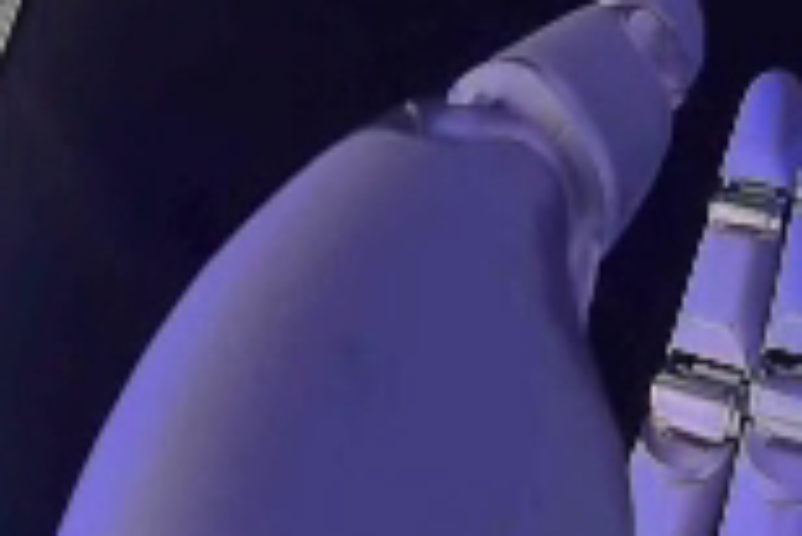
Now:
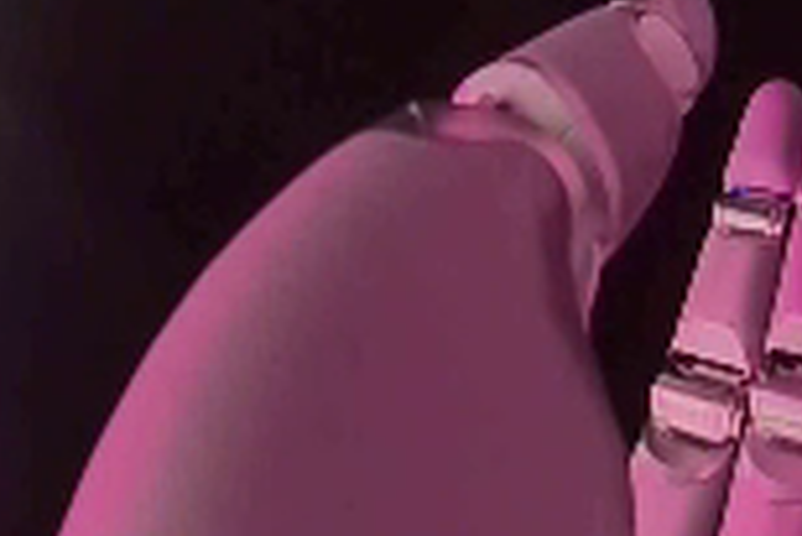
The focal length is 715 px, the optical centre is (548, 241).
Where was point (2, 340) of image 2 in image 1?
[61, 374]
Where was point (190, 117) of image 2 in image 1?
[250, 159]
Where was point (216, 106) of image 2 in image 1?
[276, 149]
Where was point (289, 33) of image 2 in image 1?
[348, 78]
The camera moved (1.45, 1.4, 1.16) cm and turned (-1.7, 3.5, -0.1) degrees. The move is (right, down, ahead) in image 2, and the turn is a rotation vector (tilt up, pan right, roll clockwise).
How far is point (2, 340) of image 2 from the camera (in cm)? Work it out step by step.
Same point in image 1: (61, 374)
Lens distortion: too large to triangulate
Estimated depth ≈ 81.4 cm
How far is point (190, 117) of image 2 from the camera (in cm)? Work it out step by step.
Same point in image 1: (250, 159)
Lens distortion: too large to triangulate
Estimated depth ≈ 78.7 cm
